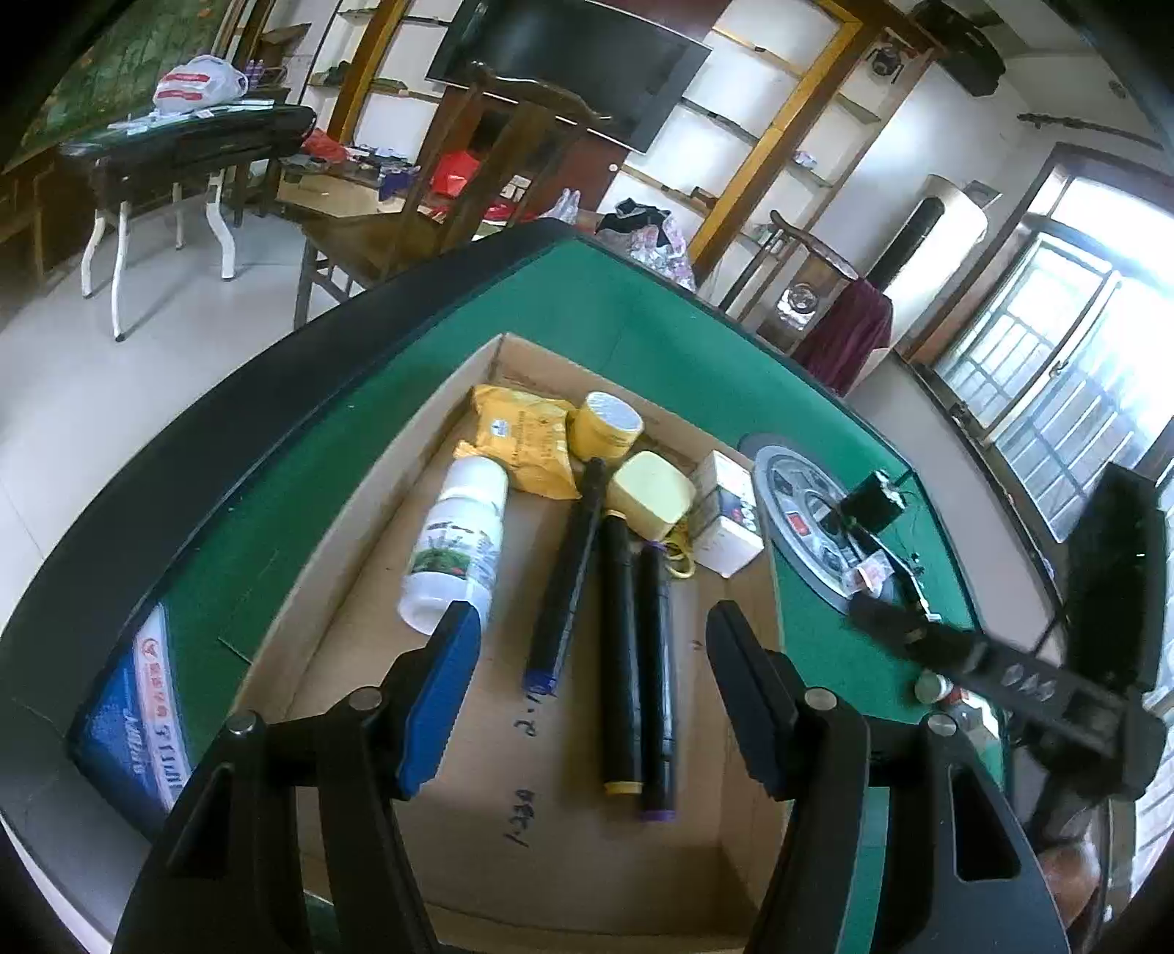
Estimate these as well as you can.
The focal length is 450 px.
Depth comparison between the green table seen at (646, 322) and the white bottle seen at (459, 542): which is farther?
My answer is the green table.
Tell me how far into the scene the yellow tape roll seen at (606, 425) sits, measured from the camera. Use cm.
It's about 25.3 centimeters away.
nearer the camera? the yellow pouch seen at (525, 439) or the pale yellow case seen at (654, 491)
The yellow pouch, by the look of it.
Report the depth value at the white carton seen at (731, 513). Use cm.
I'd say 25.2 centimeters.
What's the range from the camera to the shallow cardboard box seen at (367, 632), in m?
About 0.151 meters from the camera.
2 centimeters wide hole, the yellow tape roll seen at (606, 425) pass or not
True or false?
false
